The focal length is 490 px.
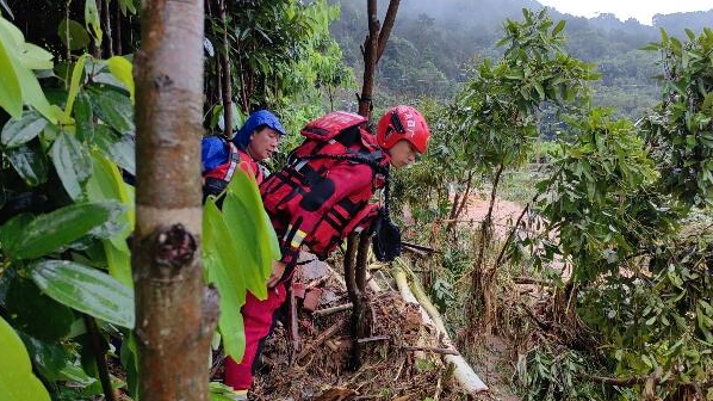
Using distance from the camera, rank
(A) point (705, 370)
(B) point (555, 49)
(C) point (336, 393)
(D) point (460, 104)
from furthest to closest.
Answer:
(D) point (460, 104), (B) point (555, 49), (A) point (705, 370), (C) point (336, 393)

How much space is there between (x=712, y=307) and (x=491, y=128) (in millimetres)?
1833

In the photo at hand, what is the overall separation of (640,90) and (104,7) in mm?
34268

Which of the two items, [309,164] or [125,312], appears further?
[309,164]

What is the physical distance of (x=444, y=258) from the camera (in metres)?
5.16

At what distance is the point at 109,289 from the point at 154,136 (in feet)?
0.88

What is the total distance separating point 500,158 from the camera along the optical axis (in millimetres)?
3874

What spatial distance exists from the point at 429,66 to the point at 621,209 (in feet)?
95.6

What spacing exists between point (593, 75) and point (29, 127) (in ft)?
10.8

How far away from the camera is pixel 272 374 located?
8.36 feet

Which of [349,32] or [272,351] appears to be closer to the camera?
[272,351]

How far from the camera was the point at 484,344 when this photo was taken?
4.04m

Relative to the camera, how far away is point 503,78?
3567mm

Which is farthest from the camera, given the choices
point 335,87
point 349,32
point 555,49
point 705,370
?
point 349,32

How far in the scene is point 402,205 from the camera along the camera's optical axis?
23.5ft

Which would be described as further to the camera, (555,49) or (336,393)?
(555,49)

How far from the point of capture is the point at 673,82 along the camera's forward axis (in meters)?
3.14

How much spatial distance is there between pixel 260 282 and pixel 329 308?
7.86 ft

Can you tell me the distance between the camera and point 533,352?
3757 millimetres

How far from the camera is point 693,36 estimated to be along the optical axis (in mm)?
3118

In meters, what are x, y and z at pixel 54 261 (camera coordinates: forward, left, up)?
(0.50, 0.30, -0.06)

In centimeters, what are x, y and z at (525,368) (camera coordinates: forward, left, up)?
(364, -126, -125)

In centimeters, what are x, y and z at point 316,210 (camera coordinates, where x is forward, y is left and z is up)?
(198, 16, -4)
